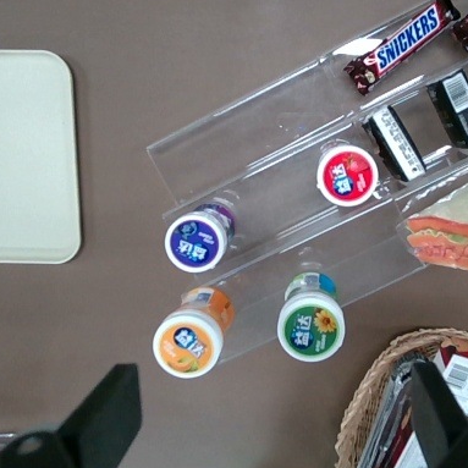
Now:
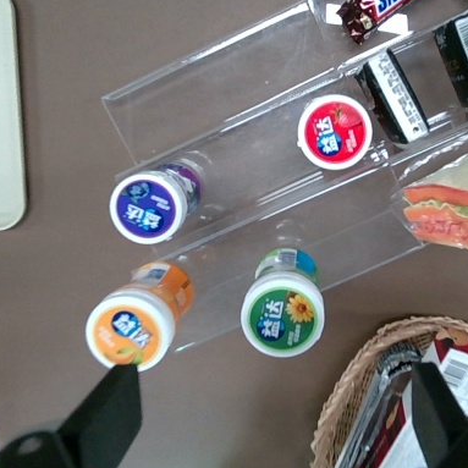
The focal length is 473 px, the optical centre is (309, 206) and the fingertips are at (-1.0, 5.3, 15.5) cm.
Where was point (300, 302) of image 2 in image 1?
[325, 316]
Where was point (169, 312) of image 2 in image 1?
[218, 327]
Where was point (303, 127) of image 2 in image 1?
[321, 173]
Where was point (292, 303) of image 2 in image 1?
[319, 317]
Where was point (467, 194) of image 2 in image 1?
[456, 225]
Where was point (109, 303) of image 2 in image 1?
[171, 321]
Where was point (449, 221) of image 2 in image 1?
[443, 246]
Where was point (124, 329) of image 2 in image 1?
[183, 342]
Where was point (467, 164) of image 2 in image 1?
[457, 199]
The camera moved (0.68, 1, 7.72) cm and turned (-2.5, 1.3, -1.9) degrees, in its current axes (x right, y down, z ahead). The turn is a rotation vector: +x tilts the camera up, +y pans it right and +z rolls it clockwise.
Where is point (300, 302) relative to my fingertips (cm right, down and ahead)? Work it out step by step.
In image 1: (325, 316)
Lens distortion: small, but the parallax is too slight for a reliable depth
Estimated depth ~ 30.8 cm
Right of the camera = (x - centre x) * depth / focal length = (300 - 309) * 30.8 / 473 = -0.6 cm
Down from the camera = (y - centre y) * depth / focal length = (302 - 206) * 30.8 / 473 = 6.3 cm
From the fingertips = (right, down, depth) - fingertips = (-0.6, 6.3, 30.8) - (-1.0, 5.3, 15.5) = (0.4, 1.0, 15.3) cm
Would the fingertips close on that exact spot? no
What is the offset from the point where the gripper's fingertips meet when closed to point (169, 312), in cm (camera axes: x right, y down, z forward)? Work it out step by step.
In image 1: (218, 327)
Lens distortion: small
With the camera's turn undone = (218, 327) rotated by (2.5, -1.3, 1.9) degrees = (204, 303)
Shift in x = 204 - 169 = 35 px
Pixels from centre = 204 - 309 = -105 px
Depth = (focal length * move right - pixels from centre * move ahead) / shift = (473 * 0.68 - (-105) * 7.72) / 35 = (321.64 - (-810.6)) / 35 = 1132.24 / 35 = 32.3 cm
Right of the camera = (x - centre x) * depth / focal length = (169 - 309) * 32.3 / 473 = -9.6 cm
Down from the camera = (y - centre y) * depth / focal length = (312 - 206) * 32.3 / 473 = 7.2 cm
From the fingertips = (right, down, depth) - fingertips = (-9.6, 7.2, 32.3) - (-1.0, 5.3, 15.5) = (-8.6, 1.9, 16.8) cm
Would the fingertips close on that exact spot? no
